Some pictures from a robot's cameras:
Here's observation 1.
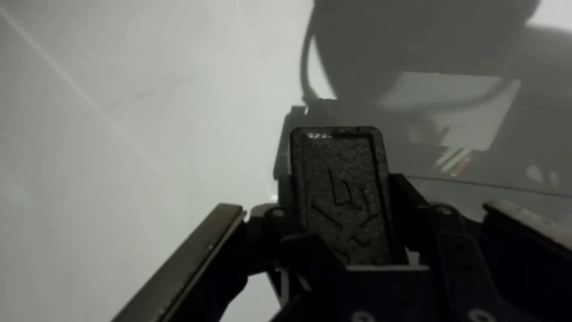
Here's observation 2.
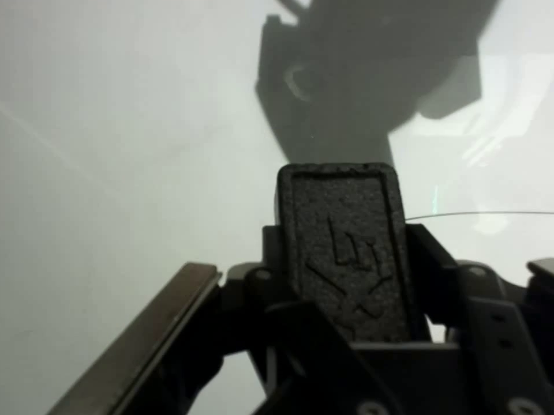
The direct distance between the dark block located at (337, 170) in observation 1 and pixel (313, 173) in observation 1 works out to 1.2 centimetres.
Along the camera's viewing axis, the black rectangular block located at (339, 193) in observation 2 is 17.2 centimetres out.
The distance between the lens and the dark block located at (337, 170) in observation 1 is 15.9 centimetres.
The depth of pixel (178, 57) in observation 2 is 36.8 centimetres.
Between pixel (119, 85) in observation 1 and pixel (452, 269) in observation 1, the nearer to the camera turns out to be pixel (452, 269) in observation 1.
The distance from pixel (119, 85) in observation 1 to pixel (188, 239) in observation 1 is 24.3 centimetres.
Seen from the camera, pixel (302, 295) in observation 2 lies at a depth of 14.9 centimetres.
